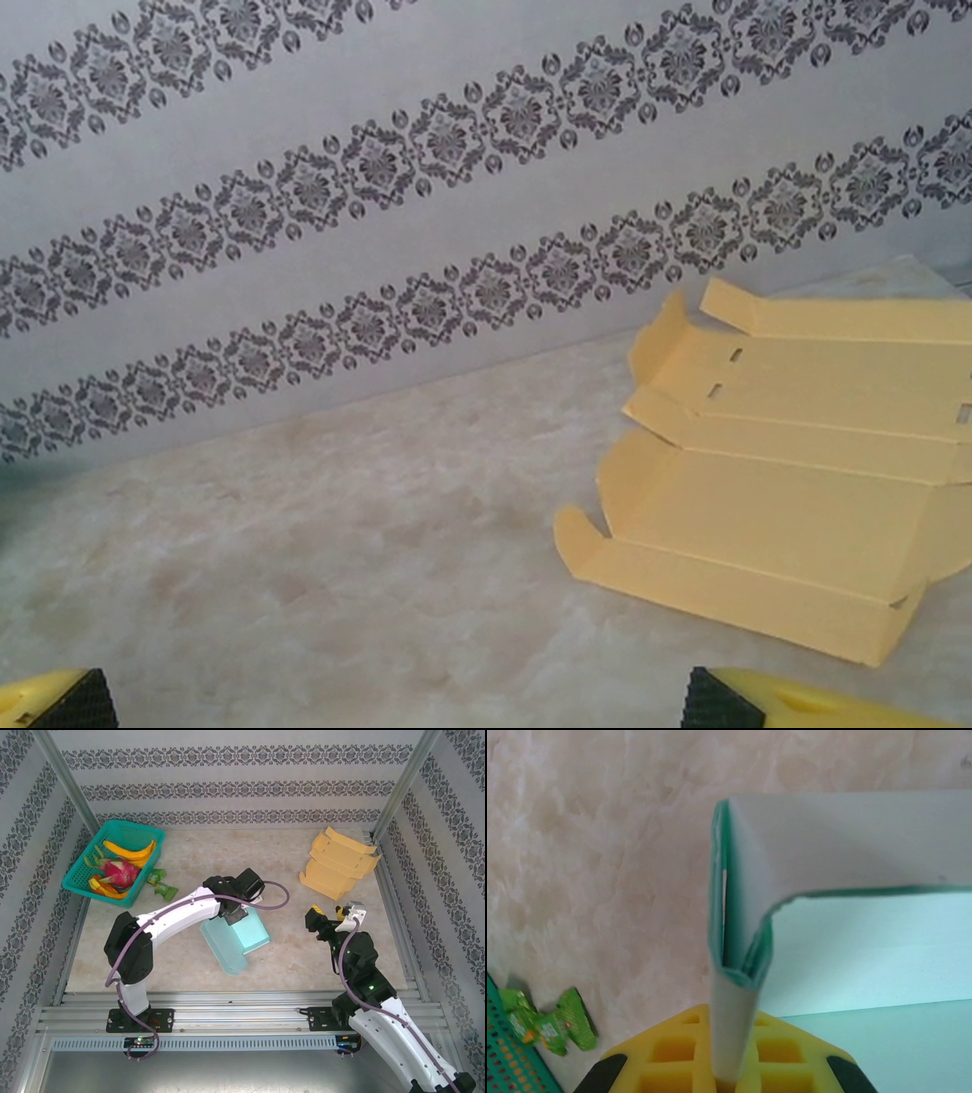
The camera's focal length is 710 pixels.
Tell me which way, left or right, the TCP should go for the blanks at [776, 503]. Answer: Right
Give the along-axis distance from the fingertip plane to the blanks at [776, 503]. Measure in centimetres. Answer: Roughly 28.2cm
